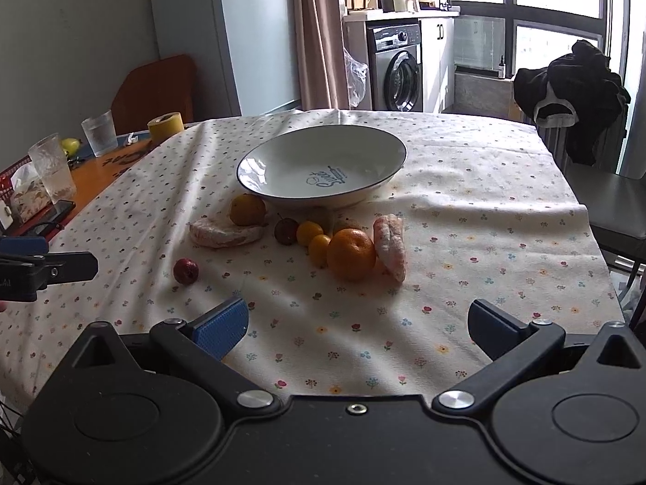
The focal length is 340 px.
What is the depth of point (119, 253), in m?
0.33
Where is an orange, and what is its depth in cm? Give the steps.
Pixel: (350, 252)
Edges: (351, 228), (351, 281)
Size in pixels = 281 − 228 = 53 px
True size ≈ 4.3 cm
Distance = focal length × true size ÷ size in pixels = 340 × 4.3 ÷ 53 = 27.6 cm
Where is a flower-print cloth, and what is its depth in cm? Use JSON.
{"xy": [498, 229], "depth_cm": 32.3}
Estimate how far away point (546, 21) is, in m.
2.04
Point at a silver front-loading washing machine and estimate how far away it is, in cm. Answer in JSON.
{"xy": [393, 46], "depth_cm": 178.7}
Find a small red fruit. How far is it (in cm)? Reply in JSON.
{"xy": [184, 268], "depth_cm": 28.3}
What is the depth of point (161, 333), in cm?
7.9
